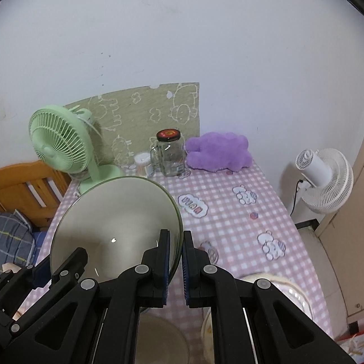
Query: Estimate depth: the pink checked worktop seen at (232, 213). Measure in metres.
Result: 0.434 m
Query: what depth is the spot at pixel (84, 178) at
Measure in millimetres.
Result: 553 mm
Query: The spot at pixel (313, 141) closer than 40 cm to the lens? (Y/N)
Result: N
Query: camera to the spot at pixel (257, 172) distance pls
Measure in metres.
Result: 0.563 m
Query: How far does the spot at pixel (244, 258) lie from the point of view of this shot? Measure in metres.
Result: 0.334 m
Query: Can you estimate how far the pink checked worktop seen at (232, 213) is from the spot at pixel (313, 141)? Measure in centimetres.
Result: 61.8 cm
